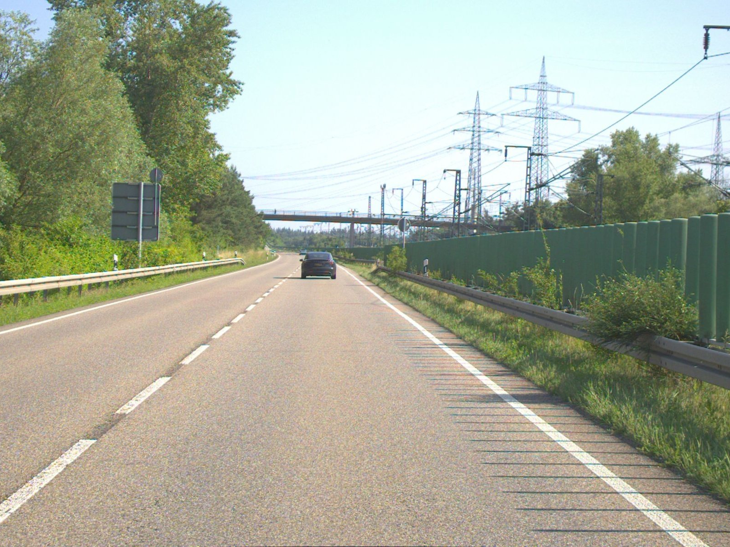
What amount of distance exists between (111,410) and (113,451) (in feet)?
9.12

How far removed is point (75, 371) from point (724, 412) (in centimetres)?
853

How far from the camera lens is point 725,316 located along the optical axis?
49.6ft

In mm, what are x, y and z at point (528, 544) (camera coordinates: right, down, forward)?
(852, 1411, 8189)

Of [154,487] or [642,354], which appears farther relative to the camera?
[642,354]

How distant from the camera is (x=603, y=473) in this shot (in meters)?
10.8

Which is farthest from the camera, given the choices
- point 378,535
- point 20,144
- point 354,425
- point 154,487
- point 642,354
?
point 20,144

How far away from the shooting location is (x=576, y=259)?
79.9ft

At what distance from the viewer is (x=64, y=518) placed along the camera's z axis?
8765 millimetres

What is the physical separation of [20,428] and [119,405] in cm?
199

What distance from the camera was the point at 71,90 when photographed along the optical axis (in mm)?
64603

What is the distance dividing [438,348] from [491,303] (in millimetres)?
10727

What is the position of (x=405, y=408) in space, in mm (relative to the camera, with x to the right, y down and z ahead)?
(395, 1294, 15140)

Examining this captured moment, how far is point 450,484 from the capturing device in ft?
33.5

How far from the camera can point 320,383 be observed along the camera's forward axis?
17.7 m

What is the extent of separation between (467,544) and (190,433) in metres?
4.98

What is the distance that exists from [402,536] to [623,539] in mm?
1184

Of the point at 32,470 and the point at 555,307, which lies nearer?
the point at 32,470

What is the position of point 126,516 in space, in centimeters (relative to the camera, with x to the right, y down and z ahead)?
(-134, 136, 878)

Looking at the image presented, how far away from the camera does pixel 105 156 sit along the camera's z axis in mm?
64491

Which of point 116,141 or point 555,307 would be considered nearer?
point 555,307

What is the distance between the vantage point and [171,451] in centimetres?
1171

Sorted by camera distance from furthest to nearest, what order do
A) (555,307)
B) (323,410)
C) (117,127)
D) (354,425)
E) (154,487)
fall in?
(117,127) > (555,307) > (323,410) > (354,425) > (154,487)
